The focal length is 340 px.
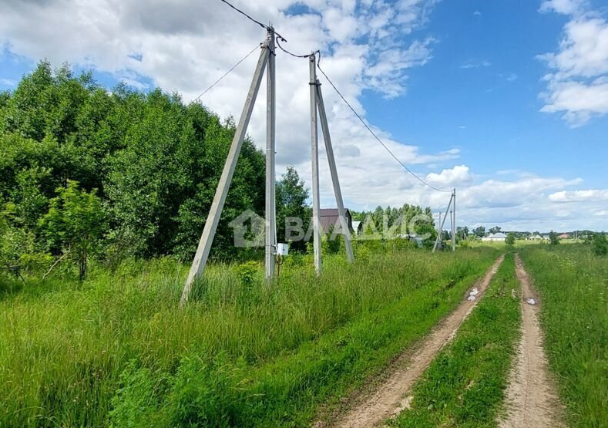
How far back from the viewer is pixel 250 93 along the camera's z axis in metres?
8.15

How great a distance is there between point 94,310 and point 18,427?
238 cm

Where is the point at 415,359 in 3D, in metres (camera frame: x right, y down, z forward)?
(1.78, 2.29, 5.26)

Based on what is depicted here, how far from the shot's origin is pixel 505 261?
2572 cm

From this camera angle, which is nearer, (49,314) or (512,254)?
(49,314)

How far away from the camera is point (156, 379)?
3.91 metres

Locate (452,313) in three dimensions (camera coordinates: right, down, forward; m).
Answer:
(3.65, 2.42, 8.05)

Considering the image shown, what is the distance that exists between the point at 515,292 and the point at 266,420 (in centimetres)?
1033

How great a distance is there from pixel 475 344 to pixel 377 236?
17414mm

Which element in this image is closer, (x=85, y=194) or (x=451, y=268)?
(x=85, y=194)

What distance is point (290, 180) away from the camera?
91.2 feet

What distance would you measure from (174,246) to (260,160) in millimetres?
8142

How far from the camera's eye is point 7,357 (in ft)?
13.7

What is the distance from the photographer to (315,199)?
10.8 metres

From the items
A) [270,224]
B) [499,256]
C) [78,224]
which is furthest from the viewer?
[499,256]

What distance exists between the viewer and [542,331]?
6.49 m

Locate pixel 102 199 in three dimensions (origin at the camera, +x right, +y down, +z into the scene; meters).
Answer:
(-10.02, -0.72, 18.27)

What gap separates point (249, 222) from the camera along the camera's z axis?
19366 mm

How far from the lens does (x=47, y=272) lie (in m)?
10.3

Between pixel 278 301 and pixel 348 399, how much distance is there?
10.6ft

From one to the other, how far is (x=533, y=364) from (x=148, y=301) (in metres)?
6.51

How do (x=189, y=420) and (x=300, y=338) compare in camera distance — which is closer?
(x=189, y=420)

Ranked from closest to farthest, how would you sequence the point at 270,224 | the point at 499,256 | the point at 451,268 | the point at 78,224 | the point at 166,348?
the point at 166,348 → the point at 270,224 → the point at 78,224 → the point at 451,268 → the point at 499,256
